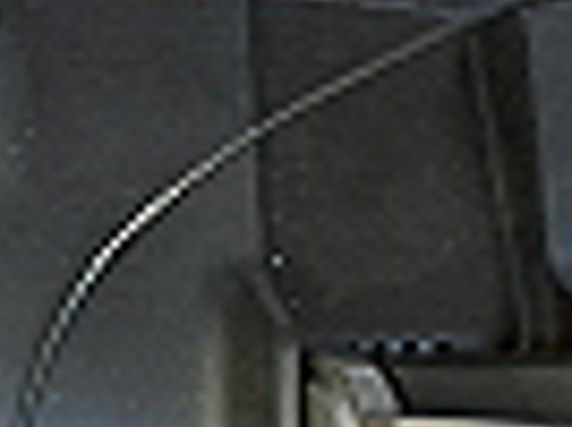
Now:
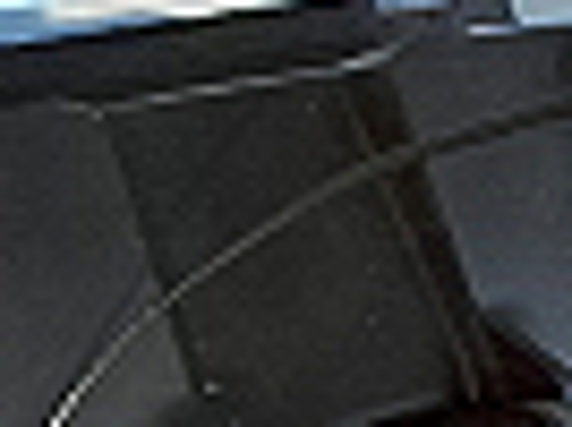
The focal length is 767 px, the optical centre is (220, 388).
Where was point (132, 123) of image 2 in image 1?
[267, 4]
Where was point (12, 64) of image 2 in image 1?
out of view
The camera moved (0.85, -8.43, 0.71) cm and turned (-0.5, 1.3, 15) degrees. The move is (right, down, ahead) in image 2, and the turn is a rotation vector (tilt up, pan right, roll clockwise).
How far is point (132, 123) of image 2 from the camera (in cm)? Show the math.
In image 1: (267, 4)
Lens distortion: small
Corrected for the turn = (267, 4) rotated by (0.5, -1.3, -15) degrees = (148, -1)
Disparity in y = -1 - 123 = -124 px
Pixels from centre = -1 - 388 = -389 px
Depth = (focal length · move down - pixels from centre · move ahead) / disparity = (767 · (-8.43) - (-389) · 0.71) / (-124) = (-6465.81 - (-276.19)) / (-124) = -6189.62 / (-124) = 49.9 cm
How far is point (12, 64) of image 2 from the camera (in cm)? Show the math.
In image 1: out of view, so can't triangulate
Depth ≈ 68.9 cm
